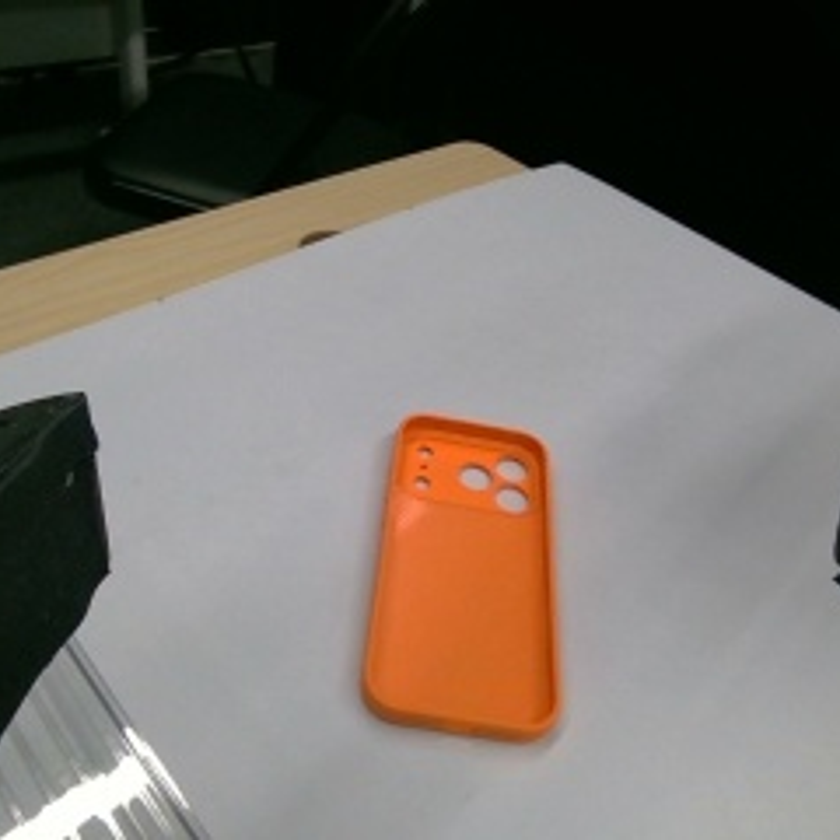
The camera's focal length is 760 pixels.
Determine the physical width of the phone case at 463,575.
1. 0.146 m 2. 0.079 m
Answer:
2
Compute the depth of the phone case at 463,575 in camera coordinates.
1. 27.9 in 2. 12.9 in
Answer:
2
